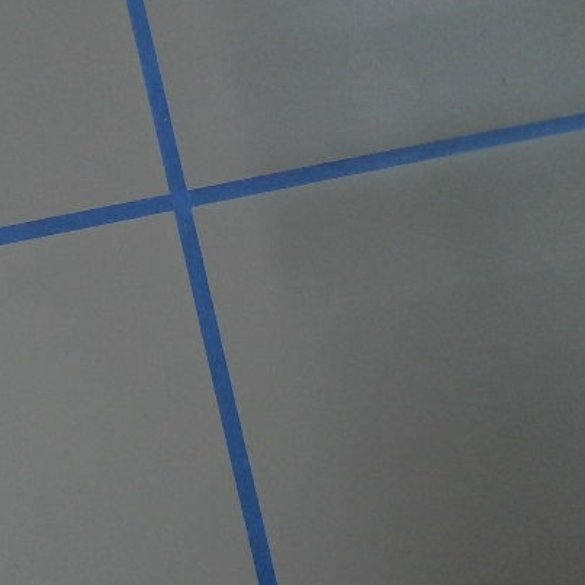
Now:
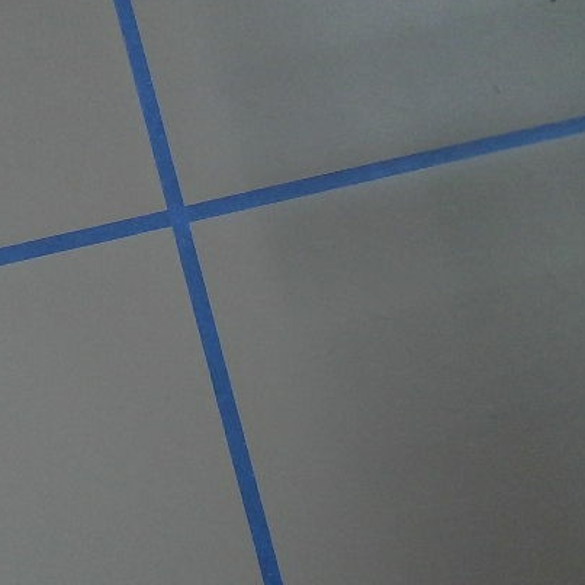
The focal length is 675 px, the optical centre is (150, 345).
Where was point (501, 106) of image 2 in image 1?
[509, 99]
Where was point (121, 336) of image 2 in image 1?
[120, 319]
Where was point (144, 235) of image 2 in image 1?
[146, 219]
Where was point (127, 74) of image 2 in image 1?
[133, 55]
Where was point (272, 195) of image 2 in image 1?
[276, 182]
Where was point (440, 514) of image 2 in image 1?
[433, 505]
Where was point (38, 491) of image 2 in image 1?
[33, 472]
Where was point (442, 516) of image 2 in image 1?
[434, 507]
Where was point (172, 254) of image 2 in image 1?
[173, 239]
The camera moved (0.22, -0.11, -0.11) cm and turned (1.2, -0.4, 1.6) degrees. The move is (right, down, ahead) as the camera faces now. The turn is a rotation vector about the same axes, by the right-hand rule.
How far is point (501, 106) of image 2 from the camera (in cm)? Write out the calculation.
Match in image 1: (509, 99)
Lens distortion: small
Without the rotation = (509, 99) rotated by (-1.2, 0.4, -1.6) degrees = (506, 104)
Disparity in x = 506 - 501 = 5 px, too small to triangulate
Estimated depth: about 40.5 cm
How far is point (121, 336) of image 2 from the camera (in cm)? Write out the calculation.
Match in image 1: (120, 319)
Lens distortion: small
Without the rotation = (120, 319) rotated by (-1.2, 0.4, -1.6) degrees = (124, 334)
Disparity in x = 124 - 121 = 3 px, too small to triangulate
Estimated depth: about 38.3 cm
